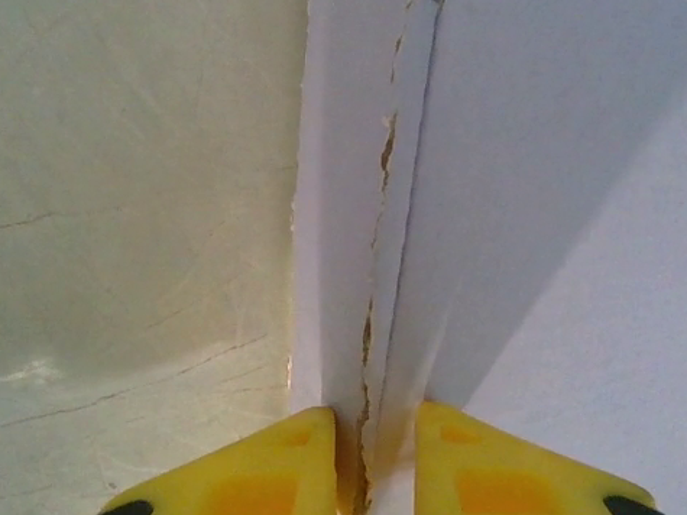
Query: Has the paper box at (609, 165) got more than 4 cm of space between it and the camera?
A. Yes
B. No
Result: A
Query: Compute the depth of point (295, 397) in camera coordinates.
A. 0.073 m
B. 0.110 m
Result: B
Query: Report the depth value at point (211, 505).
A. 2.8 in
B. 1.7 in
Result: A
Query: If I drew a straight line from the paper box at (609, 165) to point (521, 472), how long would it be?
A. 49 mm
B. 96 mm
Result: A
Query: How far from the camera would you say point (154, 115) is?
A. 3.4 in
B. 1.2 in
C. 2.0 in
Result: A
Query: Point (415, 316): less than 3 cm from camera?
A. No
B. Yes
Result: A
